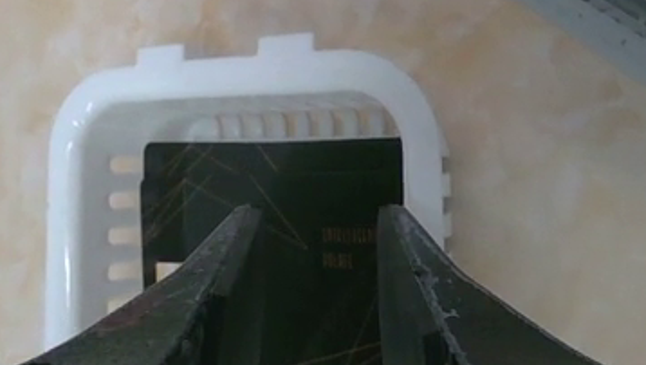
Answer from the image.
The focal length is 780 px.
the surface at (170, 69) camera range (inches): 7.5
depth at the surface at (311, 96) (inches): 7.2
distance camera to the surface at (396, 127) (inches): 7.5
the surface at (365, 9) vs the surface at (618, 244) nearer: surface at (618, 244)
closer one (the surface at (230, 26), the surface at (240, 268)): surface at (240, 268)
